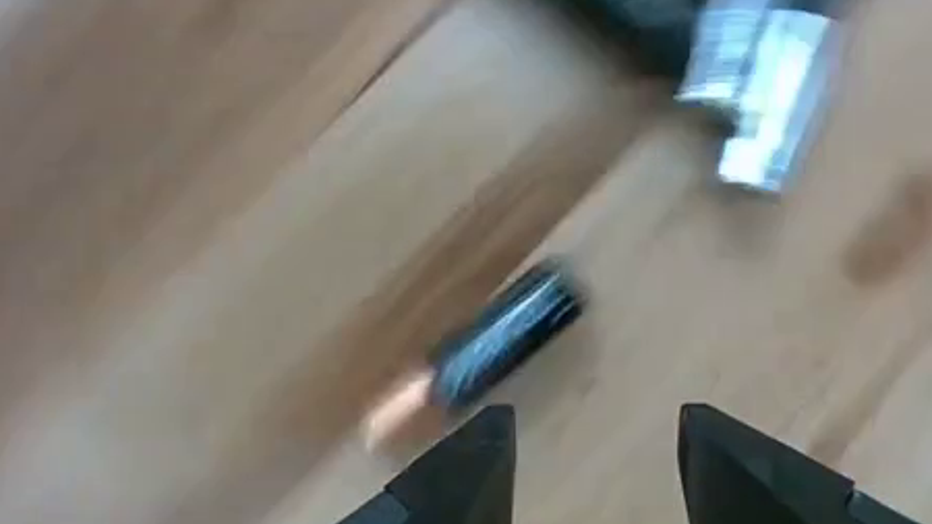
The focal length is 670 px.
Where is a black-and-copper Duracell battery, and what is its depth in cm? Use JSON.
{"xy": [529, 313], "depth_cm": 13.3}
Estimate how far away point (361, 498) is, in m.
0.135
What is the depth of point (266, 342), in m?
0.124
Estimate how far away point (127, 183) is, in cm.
11.2
